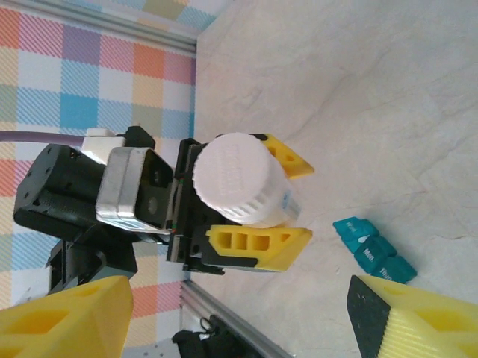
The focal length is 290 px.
Query: Width of the white cap at (240,180) please.
Result: Close to 5.1 cm.
Query: i need the depth for the white cap at (240,180)
Result: Around 13.9 cm.
